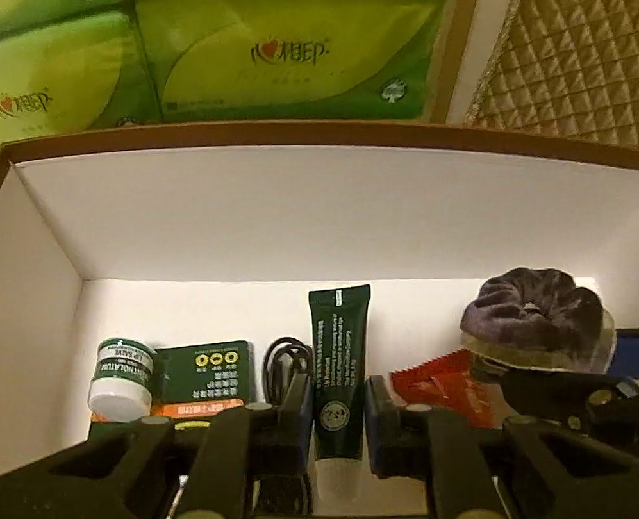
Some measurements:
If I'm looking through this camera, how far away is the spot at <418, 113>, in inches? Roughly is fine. I'd say 10 inches.
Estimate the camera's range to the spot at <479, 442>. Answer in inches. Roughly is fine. Close to 3 inches.
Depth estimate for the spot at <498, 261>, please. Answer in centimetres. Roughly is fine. The camera is 28 centimetres from the spot at <498, 261>.
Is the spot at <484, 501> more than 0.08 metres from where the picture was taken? No.
